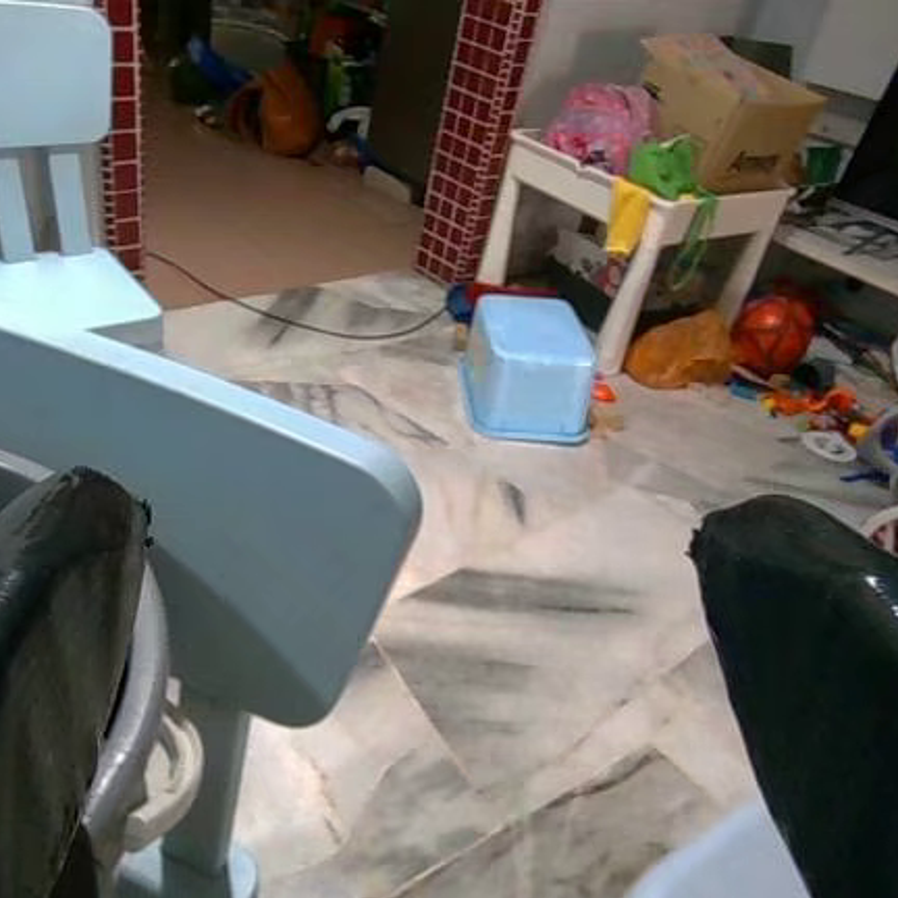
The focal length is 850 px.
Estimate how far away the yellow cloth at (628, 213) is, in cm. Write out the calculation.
True size ≈ 13.6 cm
Endpoints: (621, 254), (634, 184)
Apparent size = √((634 − 621)² + (254 − 184)²) = 71 px
Distance from the camera = focal length × true size ÷ apparent size = 850 × 13.6 ÷ 71 = 162.8 cm
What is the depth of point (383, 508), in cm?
40.5
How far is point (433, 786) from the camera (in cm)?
102.9
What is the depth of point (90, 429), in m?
0.456
